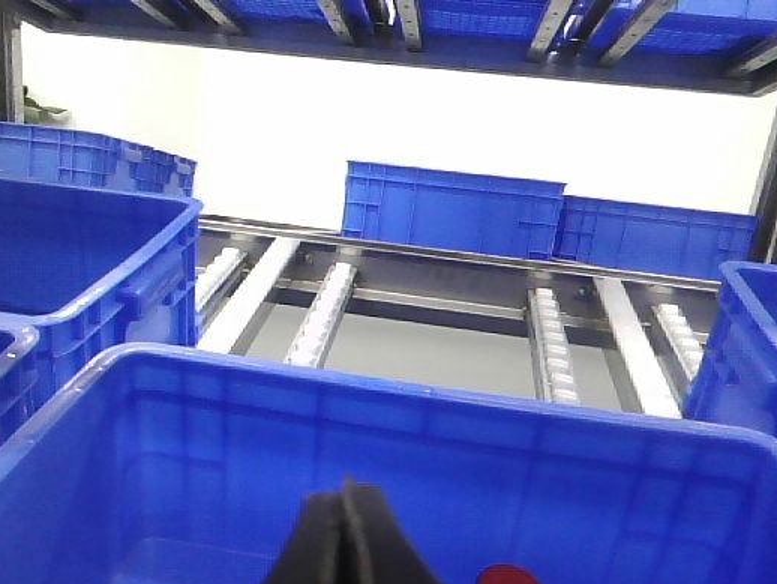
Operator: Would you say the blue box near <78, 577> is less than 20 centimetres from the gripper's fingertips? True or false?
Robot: false
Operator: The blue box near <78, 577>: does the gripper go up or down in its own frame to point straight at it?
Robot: down
